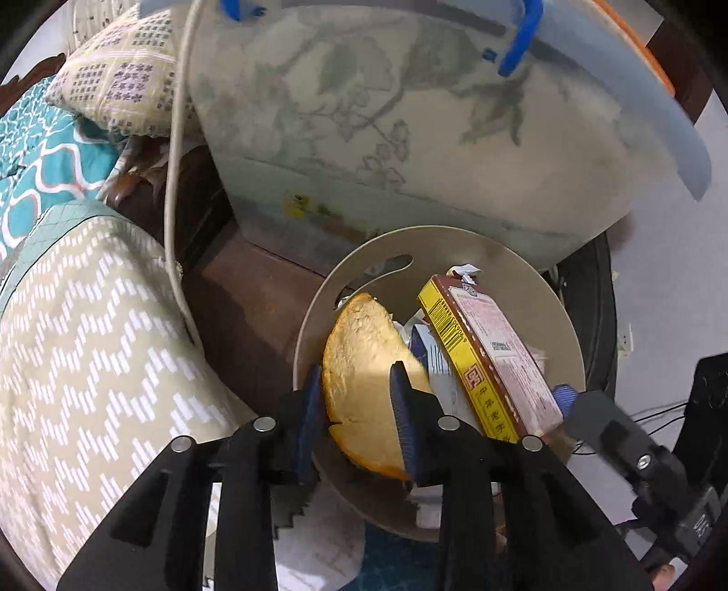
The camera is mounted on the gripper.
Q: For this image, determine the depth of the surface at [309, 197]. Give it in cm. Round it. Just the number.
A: 25
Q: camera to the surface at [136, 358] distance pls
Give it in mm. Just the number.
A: 125
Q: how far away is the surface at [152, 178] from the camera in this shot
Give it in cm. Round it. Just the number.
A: 25
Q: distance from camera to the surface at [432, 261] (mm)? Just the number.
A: 223
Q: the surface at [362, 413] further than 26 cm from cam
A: nope
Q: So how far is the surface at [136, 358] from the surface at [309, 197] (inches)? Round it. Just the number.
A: 8
